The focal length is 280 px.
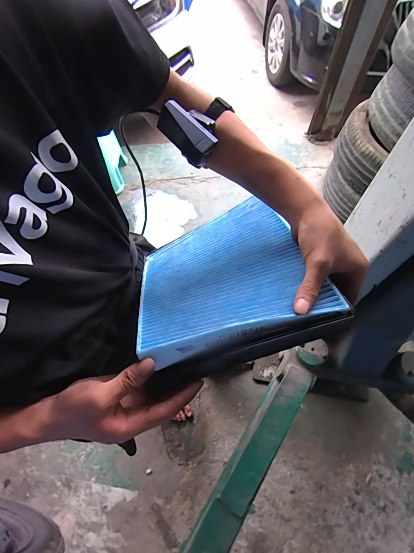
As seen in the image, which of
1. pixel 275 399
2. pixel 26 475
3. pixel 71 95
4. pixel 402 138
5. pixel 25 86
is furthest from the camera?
pixel 26 475

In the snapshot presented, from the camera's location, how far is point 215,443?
1.130 metres

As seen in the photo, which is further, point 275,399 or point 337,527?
point 337,527

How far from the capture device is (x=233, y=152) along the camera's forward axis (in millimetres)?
324

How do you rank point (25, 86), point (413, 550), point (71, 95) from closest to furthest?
point (25, 86), point (71, 95), point (413, 550)

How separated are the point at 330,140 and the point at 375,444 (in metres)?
1.905

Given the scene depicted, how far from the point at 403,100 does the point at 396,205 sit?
1.044 metres

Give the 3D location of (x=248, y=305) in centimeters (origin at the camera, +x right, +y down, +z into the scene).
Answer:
(4.4, 3.1, 29.3)

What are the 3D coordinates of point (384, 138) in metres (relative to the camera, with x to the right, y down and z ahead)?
(0.783, -0.606, 1.212)

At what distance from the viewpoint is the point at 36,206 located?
0.235 m

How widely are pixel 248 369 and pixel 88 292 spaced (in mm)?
1061

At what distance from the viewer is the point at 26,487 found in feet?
3.551

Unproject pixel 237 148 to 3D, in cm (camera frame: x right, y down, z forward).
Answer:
(3.6, -14.8, 31.9)

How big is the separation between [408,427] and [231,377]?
28.77 inches

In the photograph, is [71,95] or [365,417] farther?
[365,417]

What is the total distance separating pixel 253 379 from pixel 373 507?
594mm

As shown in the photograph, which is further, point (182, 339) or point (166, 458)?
point (166, 458)

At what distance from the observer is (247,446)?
2.353 feet

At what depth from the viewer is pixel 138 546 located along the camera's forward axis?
3.237 ft

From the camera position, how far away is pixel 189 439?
1.139m

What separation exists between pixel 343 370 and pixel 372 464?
588mm

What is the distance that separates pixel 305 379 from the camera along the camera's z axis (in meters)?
0.757

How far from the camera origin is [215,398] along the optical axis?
3.890 feet
